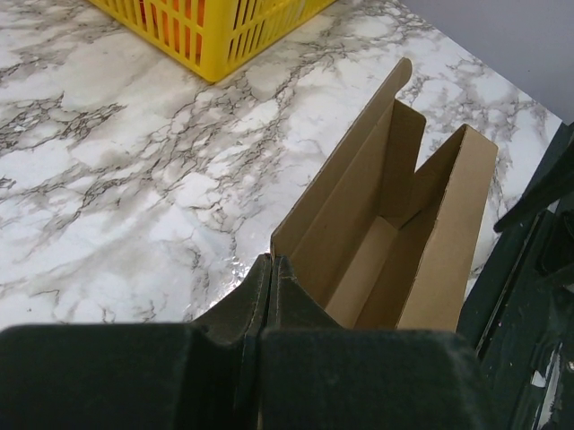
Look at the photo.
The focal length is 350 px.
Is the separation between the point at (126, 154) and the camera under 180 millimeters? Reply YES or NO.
NO.
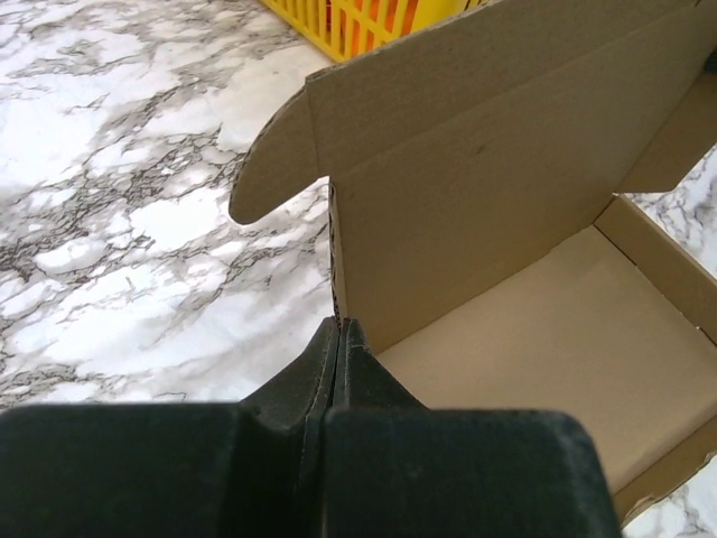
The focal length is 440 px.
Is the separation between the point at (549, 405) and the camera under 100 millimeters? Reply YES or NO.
NO.
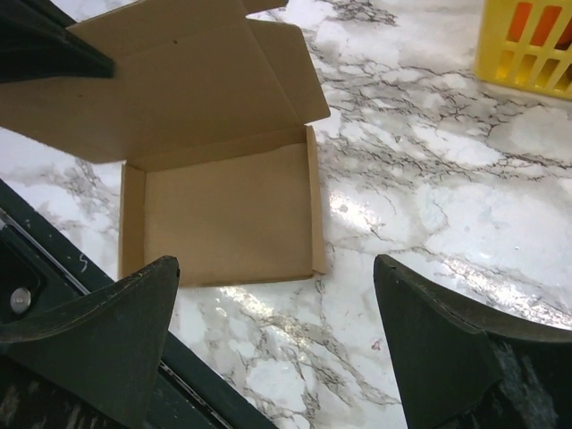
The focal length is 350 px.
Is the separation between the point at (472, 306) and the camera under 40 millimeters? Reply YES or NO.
NO.
